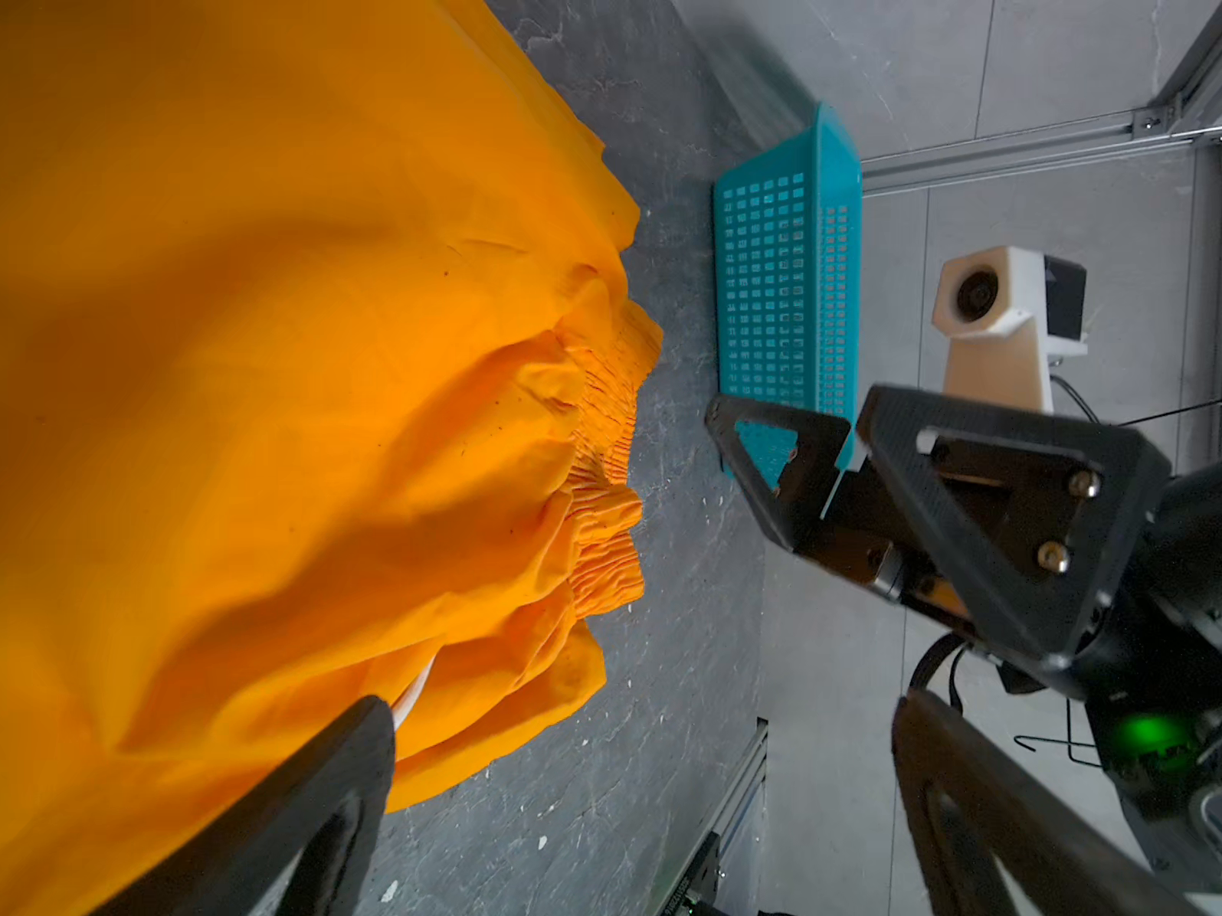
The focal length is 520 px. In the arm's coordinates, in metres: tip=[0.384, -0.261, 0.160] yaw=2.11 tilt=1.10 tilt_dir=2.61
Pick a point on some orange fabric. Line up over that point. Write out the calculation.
Orange fabric: pixel (228, 397)
Where the gripper would land: (299, 622)
Offset right in the image ≈ -0.019 m
Offset up in the image ≈ 0.059 m
Image right, in the arm's axes = (cos(yaw), sin(yaw)) = (cos(2.11), sin(2.11)) = (-0.513, 0.858)
Image up, in the arm's axes = (-sin(yaw), cos(yaw)) = (-0.858, -0.513)
Move = offset right × image right + offset up × image up = -0.019 × (-0.513, 0.858) + 0.059 × (-0.858, -0.513) = (-0.041, -0.047) m
Target = tip + move = (0.384, -0.261) + (-0.041, -0.047) = (0.343, -0.308) m
Length of the move = √((-0.041)² + (-0.047)²) = 0.062 m
Lined up to begin with (within 0.02 m)? 0.062 ≥ 0.02, so no
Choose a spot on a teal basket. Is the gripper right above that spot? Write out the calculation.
Teal basket: pixel (787, 280)
Where the gripper would land: (299, 622)
Offset right in the image ≈ 0.370 m
Offset up in the image ≈ 0.170 m
Image right, in the arm's axes = (cos(yaw), sin(yaw)) = (cos(2.11), sin(2.11)) = (-0.513, 0.858)
Image up, in the arm's axes = (-sin(yaw), cos(yaw)) = (-0.858, -0.513)
Move = offset right × image right + offset up × image up = 0.370 × (-0.513, 0.858) + 0.170 × (-0.858, -0.513) = (-0.336, 0.230) m
Target = tip + move = (0.384, -0.261) + (-0.336, 0.230) = (0.048, -0.031) m
Length of the move = √((-0.336)² + 0.230²) = 0.407 m
Lined up (within 0.02 m)? 0.407 ≥ 0.02, so no
